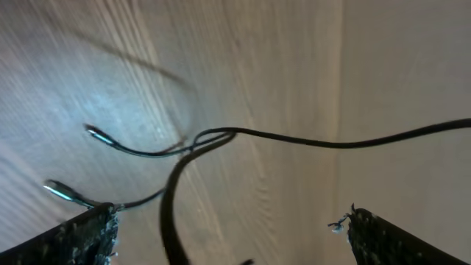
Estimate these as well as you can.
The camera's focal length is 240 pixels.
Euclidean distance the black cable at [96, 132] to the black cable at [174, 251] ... 248 mm.
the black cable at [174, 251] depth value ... 402 mm.
